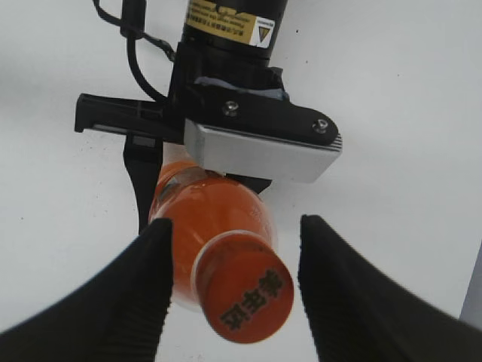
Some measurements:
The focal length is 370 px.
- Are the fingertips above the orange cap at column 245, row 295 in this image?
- yes
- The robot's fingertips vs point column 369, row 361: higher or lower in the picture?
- higher
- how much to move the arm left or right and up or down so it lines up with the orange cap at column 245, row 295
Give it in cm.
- 0.1 cm to the right, 0.8 cm down
